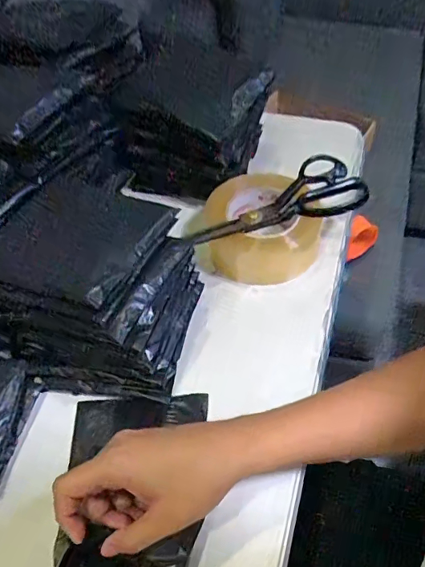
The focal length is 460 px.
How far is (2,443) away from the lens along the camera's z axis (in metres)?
0.42

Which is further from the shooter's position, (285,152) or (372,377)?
(285,152)

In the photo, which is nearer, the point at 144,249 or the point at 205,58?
the point at 144,249

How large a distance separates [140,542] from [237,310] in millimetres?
297

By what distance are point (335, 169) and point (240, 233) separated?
13.9 centimetres

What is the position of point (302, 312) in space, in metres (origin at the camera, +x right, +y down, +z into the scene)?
(0.107, 0.036, 0.544)

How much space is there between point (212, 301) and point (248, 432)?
22.2 centimetres

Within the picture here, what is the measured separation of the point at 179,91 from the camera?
55.0 cm

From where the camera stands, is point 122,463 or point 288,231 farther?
point 288,231

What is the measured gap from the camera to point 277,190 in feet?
1.86

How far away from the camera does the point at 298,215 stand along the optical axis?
20.86 inches

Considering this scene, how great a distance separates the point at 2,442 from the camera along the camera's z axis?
41.9 cm

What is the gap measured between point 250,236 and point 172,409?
20.4 cm

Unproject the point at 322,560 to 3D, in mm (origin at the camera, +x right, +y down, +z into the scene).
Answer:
(147, 370, 541)

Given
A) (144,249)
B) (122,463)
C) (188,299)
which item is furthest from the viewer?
(188,299)

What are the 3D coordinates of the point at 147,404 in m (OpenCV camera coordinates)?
(-0.064, 0.121, 0.449)

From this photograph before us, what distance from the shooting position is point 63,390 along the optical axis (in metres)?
0.47

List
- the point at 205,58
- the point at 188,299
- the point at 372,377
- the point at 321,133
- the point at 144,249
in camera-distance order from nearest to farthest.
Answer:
the point at 372,377, the point at 144,249, the point at 188,299, the point at 205,58, the point at 321,133

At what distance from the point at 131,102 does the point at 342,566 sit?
2.026 ft

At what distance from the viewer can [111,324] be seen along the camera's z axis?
0.38m

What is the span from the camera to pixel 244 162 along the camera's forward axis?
61.1cm

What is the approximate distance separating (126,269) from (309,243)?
220 mm

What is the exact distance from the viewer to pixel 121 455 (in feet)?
1.03
